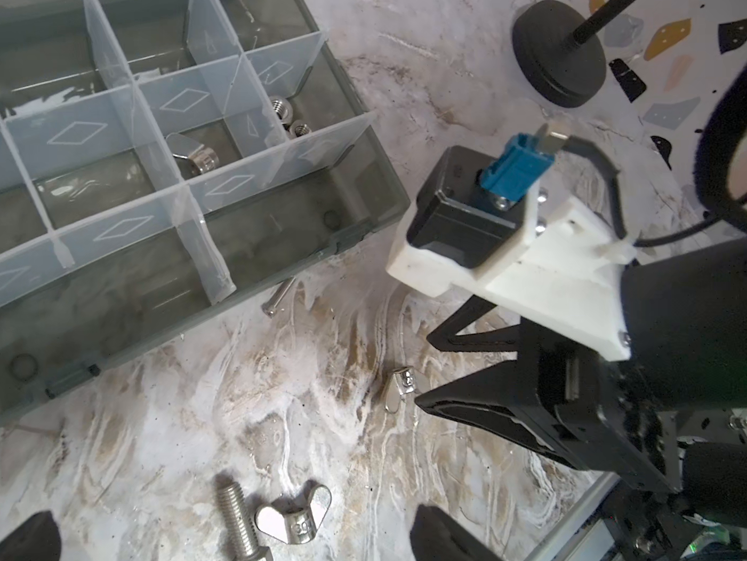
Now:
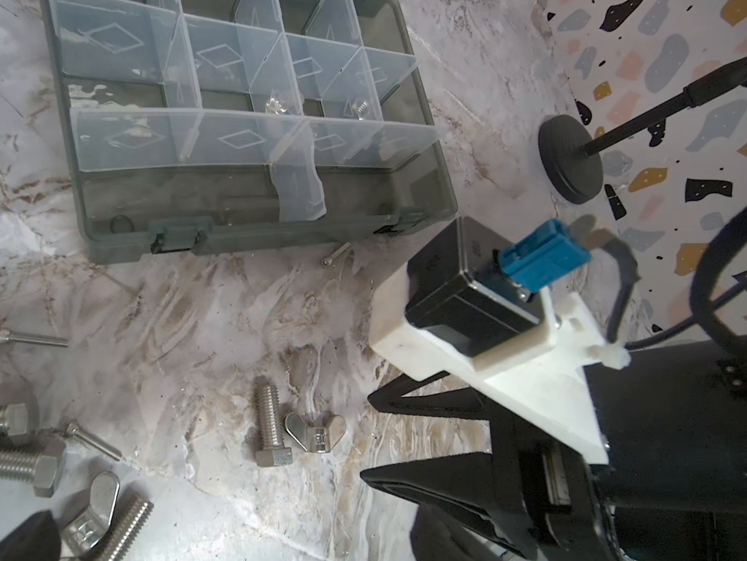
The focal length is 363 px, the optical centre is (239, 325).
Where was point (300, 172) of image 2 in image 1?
[200, 241]
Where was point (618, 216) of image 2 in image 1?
[634, 95]
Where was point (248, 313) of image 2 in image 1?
[192, 405]
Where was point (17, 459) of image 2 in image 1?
out of view
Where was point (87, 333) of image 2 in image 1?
[14, 499]
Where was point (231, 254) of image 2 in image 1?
[157, 347]
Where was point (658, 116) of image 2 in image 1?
out of view
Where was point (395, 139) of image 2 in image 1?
[317, 145]
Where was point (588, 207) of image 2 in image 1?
[594, 105]
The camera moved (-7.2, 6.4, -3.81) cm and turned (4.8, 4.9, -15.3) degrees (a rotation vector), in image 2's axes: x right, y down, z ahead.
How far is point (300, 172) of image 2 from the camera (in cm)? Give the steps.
Match in image 1: (200, 241)
Lens distortion: small, but non-square pixels can throw off triangulation
Depth by eye ~ 25.1 cm
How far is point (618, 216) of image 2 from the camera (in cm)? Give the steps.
Match in image 1: (634, 95)
Lens distortion: small, but non-square pixels can throw off triangulation
Depth by eye ~ 57.5 cm
